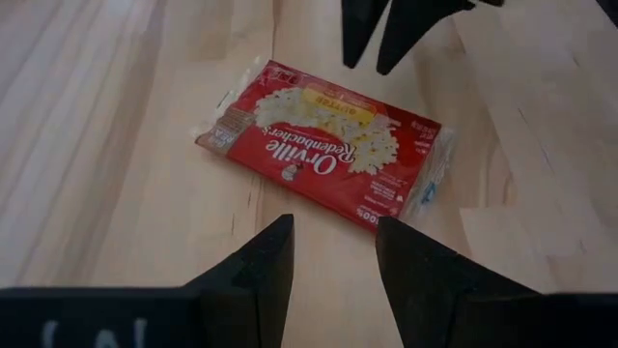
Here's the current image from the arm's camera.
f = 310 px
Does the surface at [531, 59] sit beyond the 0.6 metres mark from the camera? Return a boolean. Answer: False
